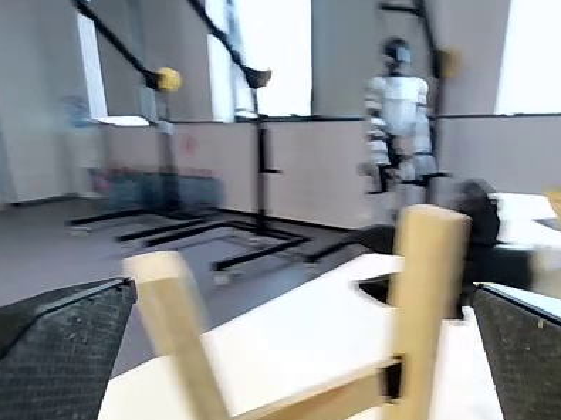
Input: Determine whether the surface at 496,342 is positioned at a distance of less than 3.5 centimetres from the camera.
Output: Nope.
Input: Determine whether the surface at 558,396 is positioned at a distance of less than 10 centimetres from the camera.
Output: Yep.
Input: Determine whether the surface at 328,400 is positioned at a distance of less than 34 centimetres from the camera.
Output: Yep.
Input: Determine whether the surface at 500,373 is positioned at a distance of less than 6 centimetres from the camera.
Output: Nope.
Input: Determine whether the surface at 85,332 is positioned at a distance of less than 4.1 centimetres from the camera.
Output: Nope.
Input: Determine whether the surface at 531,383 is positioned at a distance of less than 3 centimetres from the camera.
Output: Nope.
